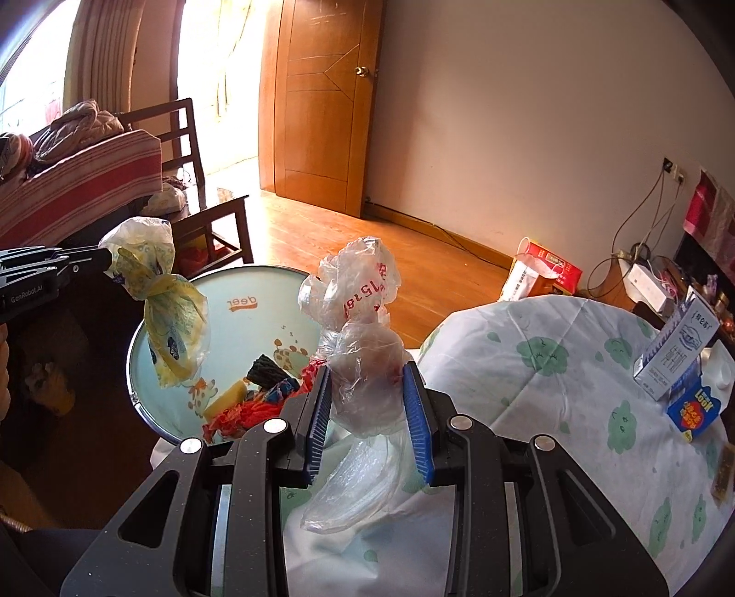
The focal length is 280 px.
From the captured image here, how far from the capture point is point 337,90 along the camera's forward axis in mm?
1354

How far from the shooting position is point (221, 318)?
0.32m

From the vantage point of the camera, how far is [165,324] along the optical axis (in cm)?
17.6

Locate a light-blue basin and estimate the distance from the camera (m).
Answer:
(275, 317), 0.347 m

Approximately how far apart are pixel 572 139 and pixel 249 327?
1578mm

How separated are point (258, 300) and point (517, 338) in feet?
0.95

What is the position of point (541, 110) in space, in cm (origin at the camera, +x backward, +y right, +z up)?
(-96.6, 88.9, 95.4)

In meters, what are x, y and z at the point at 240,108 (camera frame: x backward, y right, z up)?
(-2.546, -1.455, 2.278)

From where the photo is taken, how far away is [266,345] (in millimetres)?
375

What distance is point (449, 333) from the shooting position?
0.870 feet

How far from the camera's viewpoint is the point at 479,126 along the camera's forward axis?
1202 millimetres

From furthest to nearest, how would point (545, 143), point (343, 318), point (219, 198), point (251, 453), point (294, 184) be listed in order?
1. point (294, 184)
2. point (545, 143)
3. point (219, 198)
4. point (343, 318)
5. point (251, 453)

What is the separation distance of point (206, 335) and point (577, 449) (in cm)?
31.9

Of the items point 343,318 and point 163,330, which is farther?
point 163,330

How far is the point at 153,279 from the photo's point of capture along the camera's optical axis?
0.543 ft

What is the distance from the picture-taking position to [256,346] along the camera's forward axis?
0.37 metres

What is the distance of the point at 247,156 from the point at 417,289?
9.972ft

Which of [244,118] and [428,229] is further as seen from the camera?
[244,118]
